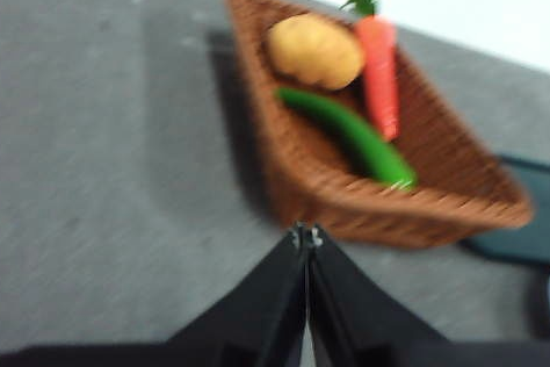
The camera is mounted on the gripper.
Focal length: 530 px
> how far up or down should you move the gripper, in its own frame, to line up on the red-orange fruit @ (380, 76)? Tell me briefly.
Move 1.9 in down.
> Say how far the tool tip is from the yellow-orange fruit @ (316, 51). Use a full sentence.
The straight-line distance between the gripper tips and the yellow-orange fruit @ (316, 51) is 13.7 in.
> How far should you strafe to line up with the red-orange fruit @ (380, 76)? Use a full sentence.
The side offset from the fingertips to the red-orange fruit @ (380, 76) works out to 2.7 in right.
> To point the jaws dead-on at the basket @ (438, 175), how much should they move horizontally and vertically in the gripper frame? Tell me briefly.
Shift 4.2 in right and 4.2 in down.
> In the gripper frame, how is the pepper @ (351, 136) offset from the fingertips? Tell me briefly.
It's 1.3 in right, 2.8 in down and 10.5 in forward.
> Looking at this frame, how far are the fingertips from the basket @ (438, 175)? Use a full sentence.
Measured at the fingertips, my distance to the basket @ (438, 175) is 12.2 in.
